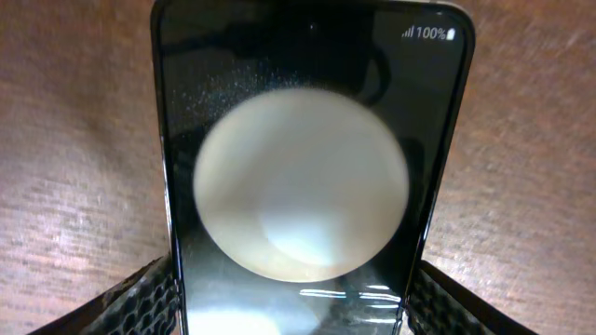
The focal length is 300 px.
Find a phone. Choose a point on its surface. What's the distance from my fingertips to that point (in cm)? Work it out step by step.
Where the fingertips would meet: at (295, 275), depth ≈ 9.5 cm
Phone: at (379, 51), depth ≈ 6.9 cm
Ahead = object depth − fingertip depth = 6.9 − 9.5 = -2.6 cm
Right of the fingertips ≈ 1.9 cm
Down from the fingertips ≈ -6.0 cm
Distance = √(ahead² + right² + down²) = √((-2.6)² + 1.9² + (-6.0)²) = 6.8 cm
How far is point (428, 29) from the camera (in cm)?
6.8
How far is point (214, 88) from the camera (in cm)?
7.2
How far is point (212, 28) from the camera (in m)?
0.068
